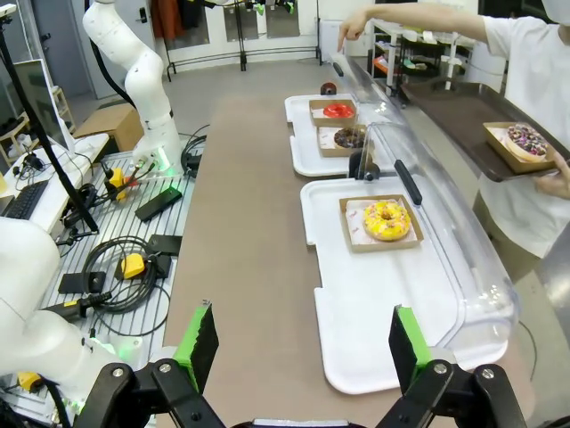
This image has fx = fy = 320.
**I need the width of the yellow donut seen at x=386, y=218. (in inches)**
3.6 in.

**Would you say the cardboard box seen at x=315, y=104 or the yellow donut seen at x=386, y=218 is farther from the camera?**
The cardboard box.

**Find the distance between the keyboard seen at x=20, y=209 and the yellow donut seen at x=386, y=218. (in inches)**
45.9 in.

